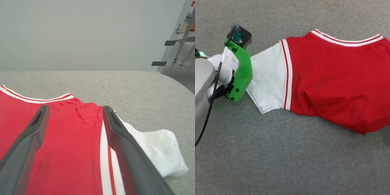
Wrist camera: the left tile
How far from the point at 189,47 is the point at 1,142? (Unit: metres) 2.232 metres or so.
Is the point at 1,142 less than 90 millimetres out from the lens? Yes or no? No
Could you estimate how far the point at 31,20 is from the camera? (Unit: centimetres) Approximately 45.3 centimetres.
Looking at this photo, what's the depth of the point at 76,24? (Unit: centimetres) 49.5 centimetres.
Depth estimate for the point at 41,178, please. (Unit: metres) It's about 0.137 metres away.
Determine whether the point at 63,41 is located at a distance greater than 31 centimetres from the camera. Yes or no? Yes
